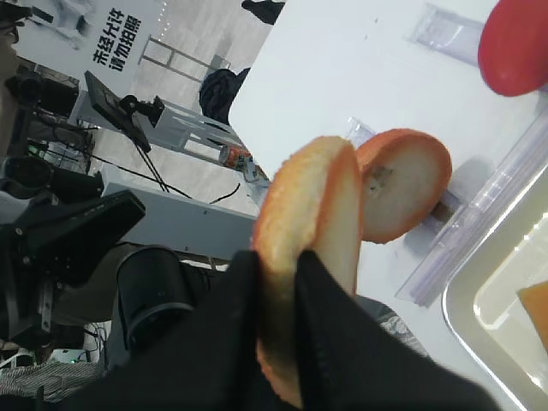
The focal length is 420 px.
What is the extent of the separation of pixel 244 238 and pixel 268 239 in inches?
35.79

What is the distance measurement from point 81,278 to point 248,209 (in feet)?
5.839

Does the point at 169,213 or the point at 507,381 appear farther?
the point at 169,213

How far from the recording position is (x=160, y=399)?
5.3 cm

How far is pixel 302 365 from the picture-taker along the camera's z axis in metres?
0.102

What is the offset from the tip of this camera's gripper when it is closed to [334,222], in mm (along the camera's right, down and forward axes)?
(19, -15, 14)

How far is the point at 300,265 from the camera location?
10.7cm

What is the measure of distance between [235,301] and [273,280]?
0.020 metres

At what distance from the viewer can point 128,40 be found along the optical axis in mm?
2442

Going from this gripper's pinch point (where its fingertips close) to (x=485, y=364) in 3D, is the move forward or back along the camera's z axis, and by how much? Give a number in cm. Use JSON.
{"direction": "forward", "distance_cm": 14.5}

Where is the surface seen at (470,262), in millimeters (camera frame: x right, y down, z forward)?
(132, 48, 287)

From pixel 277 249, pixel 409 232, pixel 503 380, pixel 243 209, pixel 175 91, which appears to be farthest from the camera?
pixel 175 91

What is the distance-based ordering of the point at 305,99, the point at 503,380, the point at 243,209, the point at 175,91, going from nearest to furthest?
1. the point at 503,380
2. the point at 305,99
3. the point at 243,209
4. the point at 175,91

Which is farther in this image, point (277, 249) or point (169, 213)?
point (169, 213)

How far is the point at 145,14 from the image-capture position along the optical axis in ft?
7.933

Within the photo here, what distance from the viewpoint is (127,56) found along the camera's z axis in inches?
97.55

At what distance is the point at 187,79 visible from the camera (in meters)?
3.130

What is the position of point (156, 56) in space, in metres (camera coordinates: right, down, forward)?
(-0.858, -0.970, 3.000)

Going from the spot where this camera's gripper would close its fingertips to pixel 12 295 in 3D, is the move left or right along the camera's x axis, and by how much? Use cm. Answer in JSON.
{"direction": "left", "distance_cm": 17.7}

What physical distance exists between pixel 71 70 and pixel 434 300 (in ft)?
8.454

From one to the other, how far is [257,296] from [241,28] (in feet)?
9.586

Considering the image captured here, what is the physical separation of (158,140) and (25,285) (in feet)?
3.081

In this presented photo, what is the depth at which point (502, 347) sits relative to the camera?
28.2 cm

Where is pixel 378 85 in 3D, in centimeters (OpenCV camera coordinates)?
(10.6, -11.1, 43.6)

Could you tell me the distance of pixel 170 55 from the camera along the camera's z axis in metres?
2.816

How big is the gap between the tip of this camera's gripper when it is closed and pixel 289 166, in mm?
33

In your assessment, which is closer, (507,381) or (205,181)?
(507,381)
